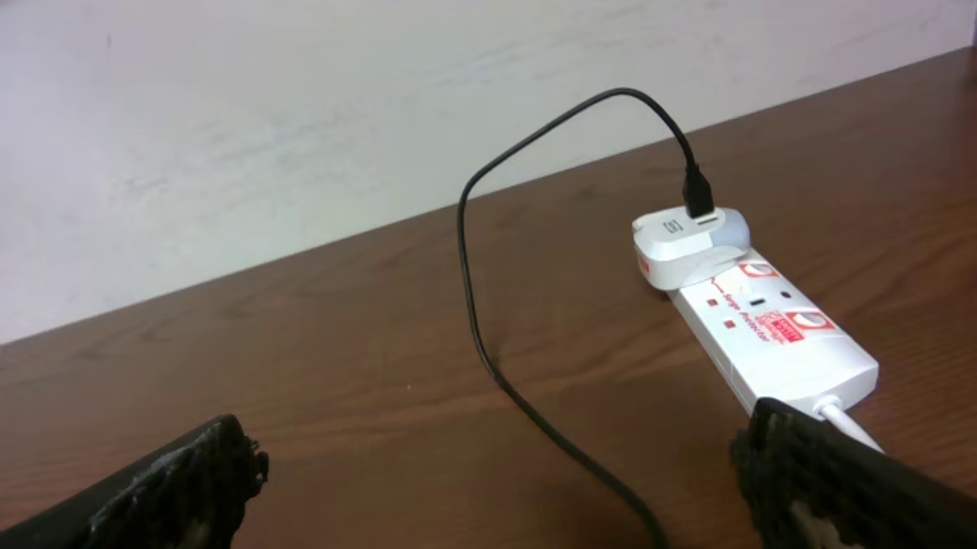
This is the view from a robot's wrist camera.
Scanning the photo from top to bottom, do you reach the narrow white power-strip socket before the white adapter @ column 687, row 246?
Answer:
no
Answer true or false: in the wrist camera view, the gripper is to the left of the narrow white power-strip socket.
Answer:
true
